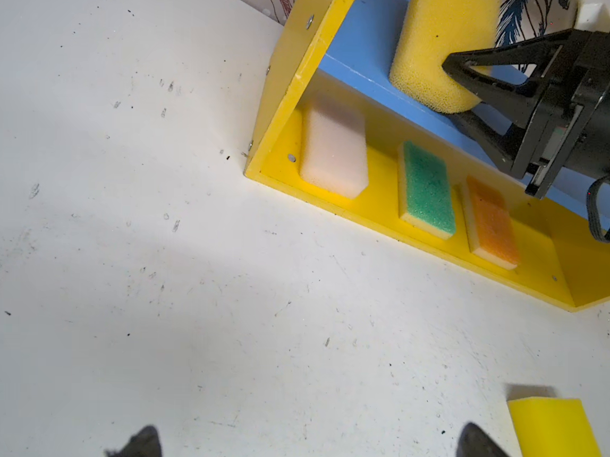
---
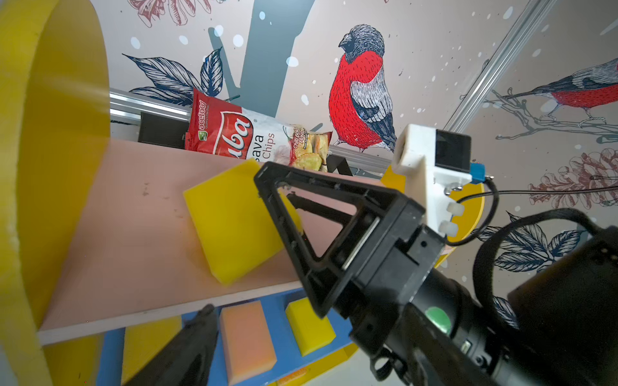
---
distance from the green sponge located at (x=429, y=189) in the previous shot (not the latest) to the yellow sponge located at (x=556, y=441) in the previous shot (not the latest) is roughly 27cm
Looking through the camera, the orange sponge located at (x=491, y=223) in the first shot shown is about 47cm away.
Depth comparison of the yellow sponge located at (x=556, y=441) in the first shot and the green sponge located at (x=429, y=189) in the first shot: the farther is the green sponge.
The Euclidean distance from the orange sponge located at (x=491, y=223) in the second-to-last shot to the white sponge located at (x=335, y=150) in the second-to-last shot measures 24cm.
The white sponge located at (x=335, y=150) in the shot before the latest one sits 38cm from the camera.
